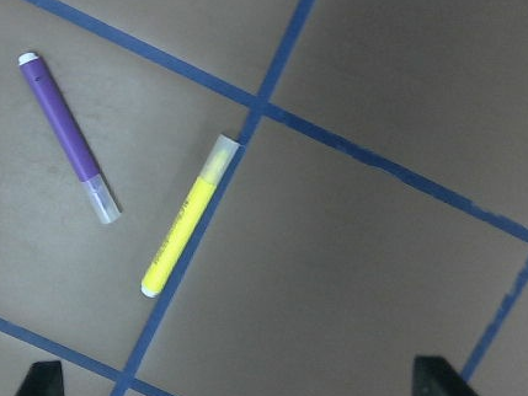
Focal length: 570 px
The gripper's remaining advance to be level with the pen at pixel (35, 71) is 24.4 cm.
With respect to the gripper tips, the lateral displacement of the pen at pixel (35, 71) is 12.0 cm left.
